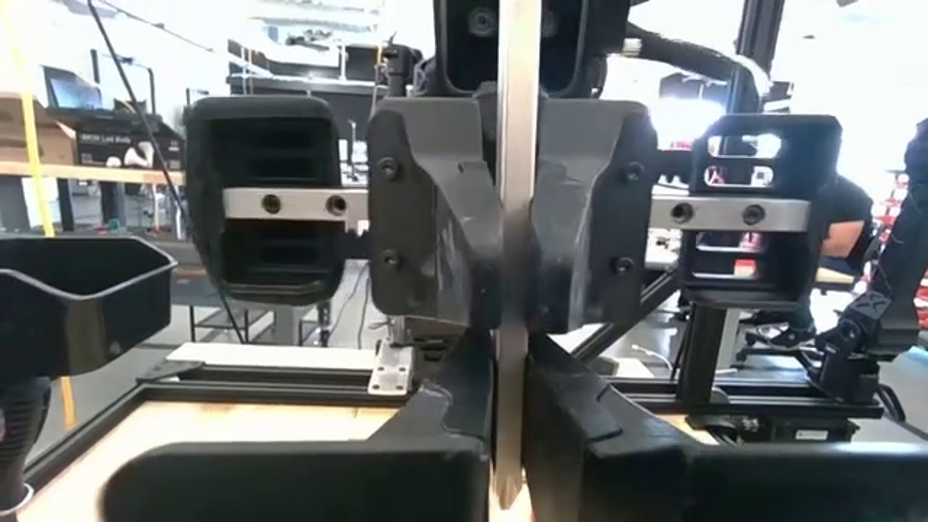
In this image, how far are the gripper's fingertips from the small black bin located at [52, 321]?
22.6 centimeters
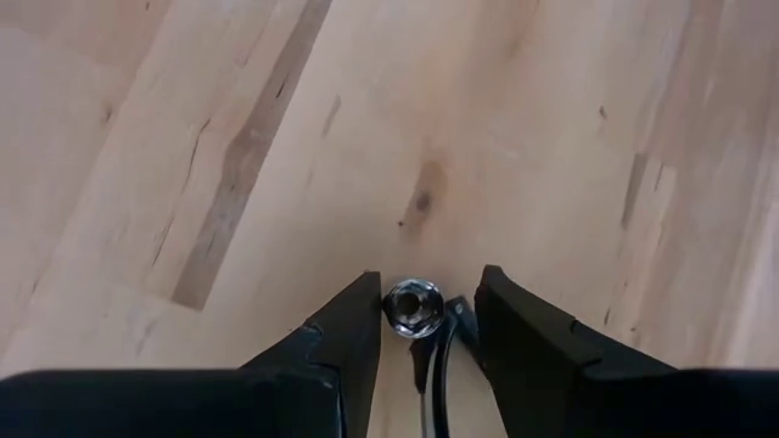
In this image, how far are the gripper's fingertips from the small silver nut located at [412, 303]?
0.8 centimeters
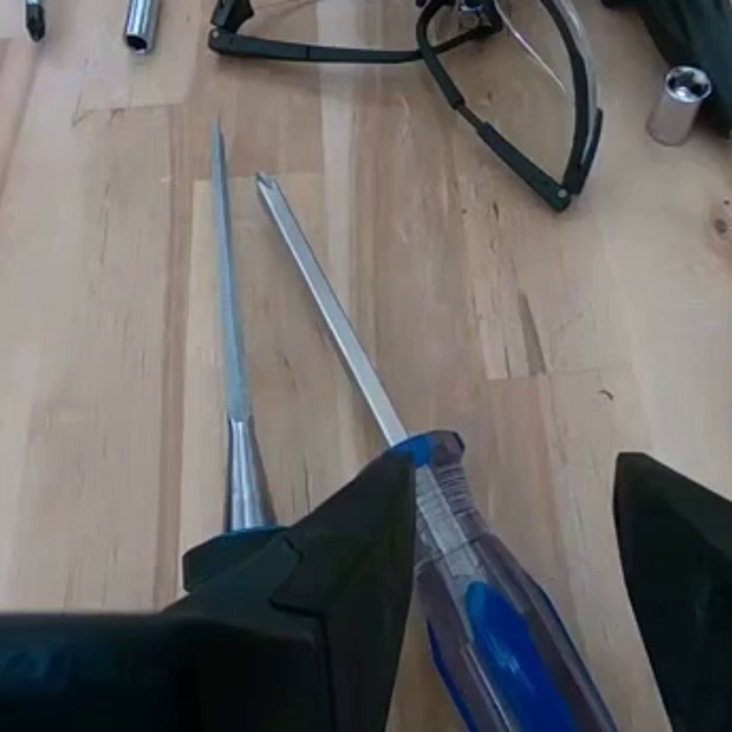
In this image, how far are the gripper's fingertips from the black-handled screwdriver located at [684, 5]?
20.5 centimeters
